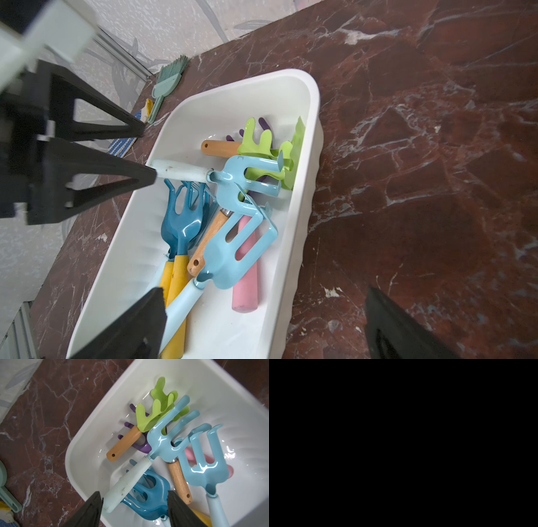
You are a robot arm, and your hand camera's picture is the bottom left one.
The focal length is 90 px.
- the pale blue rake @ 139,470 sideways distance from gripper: right: 0.4 inches
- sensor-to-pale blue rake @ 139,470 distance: 6.0 inches
